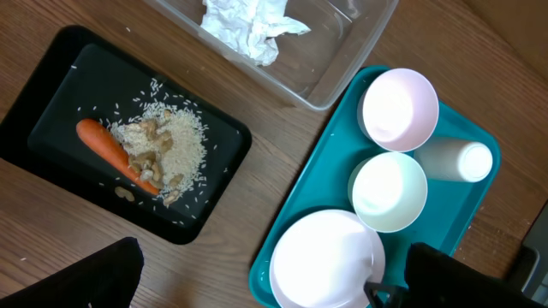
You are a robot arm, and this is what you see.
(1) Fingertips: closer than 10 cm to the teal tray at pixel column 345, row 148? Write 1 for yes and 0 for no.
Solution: 0
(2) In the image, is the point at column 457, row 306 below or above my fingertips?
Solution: Below.
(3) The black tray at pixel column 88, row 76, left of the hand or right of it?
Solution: Left.
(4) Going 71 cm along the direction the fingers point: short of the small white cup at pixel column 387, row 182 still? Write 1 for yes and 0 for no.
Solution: 0
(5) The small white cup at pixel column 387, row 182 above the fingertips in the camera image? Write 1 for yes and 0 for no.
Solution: 1.
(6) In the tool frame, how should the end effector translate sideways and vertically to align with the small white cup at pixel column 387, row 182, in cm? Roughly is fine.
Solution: 18 cm to the right, 16 cm down.
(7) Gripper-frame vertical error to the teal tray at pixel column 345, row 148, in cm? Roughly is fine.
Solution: 11 cm down.
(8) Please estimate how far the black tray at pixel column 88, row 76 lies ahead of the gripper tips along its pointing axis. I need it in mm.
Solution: 307 mm.
